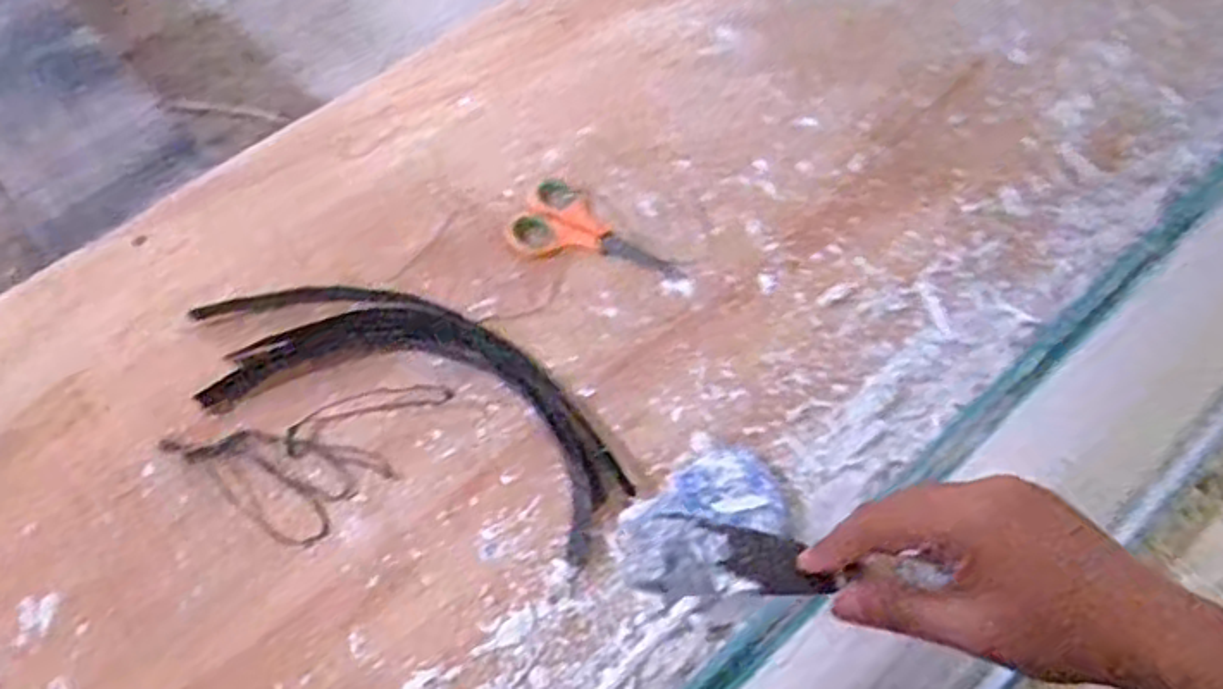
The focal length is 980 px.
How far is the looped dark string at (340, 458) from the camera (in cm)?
57.5
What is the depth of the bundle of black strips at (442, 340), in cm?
59.8
